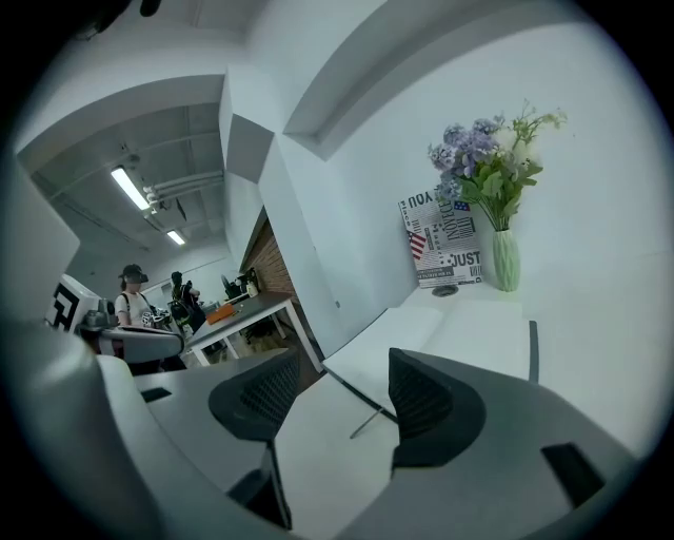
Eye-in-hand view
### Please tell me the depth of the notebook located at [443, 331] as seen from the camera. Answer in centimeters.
22.6 cm

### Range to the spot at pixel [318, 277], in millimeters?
621 mm

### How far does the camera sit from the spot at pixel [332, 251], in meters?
0.601 m

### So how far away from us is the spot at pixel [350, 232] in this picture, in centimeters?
65.8 cm

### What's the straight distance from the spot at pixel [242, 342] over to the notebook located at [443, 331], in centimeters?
316.0 cm

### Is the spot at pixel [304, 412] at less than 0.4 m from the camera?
Yes

